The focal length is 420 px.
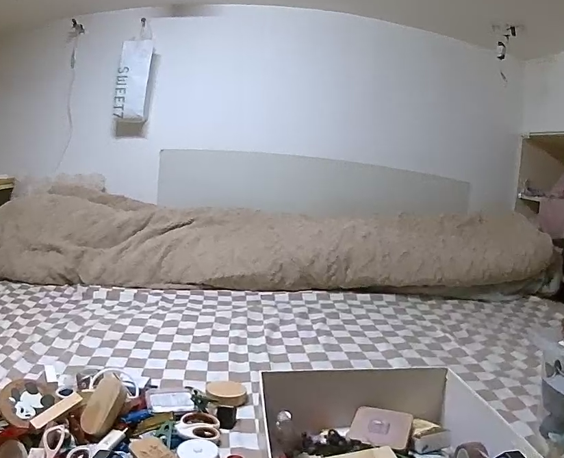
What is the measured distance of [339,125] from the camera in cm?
150.5

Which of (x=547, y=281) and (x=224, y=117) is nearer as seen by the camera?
(x=547, y=281)

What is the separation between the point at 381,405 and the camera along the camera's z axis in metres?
0.513

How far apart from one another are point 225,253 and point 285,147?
19.08 inches

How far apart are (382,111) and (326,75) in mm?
242

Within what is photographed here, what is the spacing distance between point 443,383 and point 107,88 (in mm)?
1462

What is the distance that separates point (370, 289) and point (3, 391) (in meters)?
0.999

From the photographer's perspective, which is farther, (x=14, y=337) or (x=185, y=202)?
(x=185, y=202)

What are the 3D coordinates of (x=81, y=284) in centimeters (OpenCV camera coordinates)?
(-60.4, 13.7, 116.6)

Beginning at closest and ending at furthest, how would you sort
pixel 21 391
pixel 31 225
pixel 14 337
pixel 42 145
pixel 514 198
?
pixel 21 391 → pixel 14 337 → pixel 31 225 → pixel 42 145 → pixel 514 198

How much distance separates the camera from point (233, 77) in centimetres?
145.7

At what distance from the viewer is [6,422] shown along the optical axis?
1.425ft

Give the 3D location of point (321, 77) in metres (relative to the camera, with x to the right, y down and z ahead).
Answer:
(0.132, -0.563, 1.479)

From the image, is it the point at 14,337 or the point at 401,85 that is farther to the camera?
the point at 401,85

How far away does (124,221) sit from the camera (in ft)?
4.170

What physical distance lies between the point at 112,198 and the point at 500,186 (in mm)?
1460

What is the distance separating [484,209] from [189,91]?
3.930 feet

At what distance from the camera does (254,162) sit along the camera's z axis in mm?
1497

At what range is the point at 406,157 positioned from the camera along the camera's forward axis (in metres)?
1.535

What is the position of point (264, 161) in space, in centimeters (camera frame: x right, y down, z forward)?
(-6.3, -24.1, 150.0)

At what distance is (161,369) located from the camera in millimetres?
714

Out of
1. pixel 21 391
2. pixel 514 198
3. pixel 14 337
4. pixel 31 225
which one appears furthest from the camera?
pixel 514 198

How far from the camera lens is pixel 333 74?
58.23 inches
